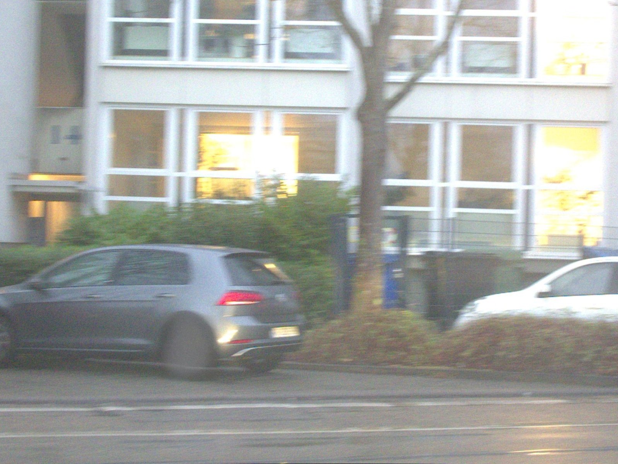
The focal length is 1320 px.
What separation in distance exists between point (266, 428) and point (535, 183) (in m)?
18.8

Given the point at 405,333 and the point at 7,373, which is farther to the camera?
the point at 405,333

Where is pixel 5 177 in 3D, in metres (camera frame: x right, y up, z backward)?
(-5.97, 1.06, -26.12)

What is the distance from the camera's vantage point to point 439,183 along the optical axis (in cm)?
2864

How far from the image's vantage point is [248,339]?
13.9 metres

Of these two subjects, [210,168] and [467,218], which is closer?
[467,218]

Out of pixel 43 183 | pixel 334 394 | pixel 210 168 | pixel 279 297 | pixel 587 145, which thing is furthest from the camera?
pixel 210 168

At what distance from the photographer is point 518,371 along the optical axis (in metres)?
15.0

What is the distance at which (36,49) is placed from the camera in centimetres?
2786

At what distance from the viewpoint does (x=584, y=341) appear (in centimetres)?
1518

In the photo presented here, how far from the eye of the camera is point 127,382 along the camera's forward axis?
13486 millimetres

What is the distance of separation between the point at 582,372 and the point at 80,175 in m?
16.6

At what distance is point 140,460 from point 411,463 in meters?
1.79

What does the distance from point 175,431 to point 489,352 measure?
6259mm

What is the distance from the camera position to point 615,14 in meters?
28.4

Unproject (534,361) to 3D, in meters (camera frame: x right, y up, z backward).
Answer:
(2.61, -1.49, -15.32)

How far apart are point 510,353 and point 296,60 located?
529 inches

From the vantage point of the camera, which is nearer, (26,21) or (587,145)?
(26,21)

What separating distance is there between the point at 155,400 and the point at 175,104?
51.7 feet

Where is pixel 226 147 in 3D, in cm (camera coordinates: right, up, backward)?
(-202, 207, -3263)

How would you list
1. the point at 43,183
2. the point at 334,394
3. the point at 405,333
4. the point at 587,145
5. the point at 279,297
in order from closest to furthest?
the point at 334,394, the point at 279,297, the point at 405,333, the point at 43,183, the point at 587,145

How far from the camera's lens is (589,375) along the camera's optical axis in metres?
14.6

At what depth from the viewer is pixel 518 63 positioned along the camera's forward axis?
2884cm
